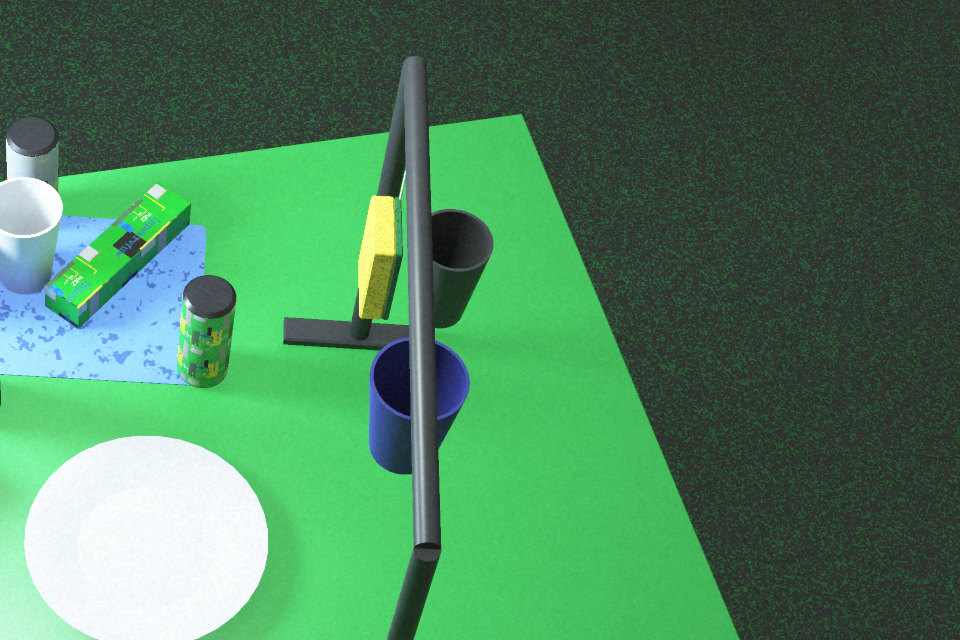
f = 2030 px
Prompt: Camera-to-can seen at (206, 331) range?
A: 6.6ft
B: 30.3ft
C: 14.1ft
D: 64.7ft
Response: A

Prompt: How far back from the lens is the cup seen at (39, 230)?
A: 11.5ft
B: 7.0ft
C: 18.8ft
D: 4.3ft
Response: B

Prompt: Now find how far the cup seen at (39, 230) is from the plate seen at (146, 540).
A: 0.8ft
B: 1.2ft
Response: B

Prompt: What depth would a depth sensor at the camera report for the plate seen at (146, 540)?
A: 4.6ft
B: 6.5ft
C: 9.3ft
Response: B

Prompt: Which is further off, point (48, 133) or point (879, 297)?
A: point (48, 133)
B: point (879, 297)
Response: B

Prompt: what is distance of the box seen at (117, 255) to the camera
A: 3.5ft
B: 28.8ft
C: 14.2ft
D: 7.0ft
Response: D

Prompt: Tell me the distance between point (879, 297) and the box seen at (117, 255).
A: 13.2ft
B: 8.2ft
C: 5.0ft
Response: C

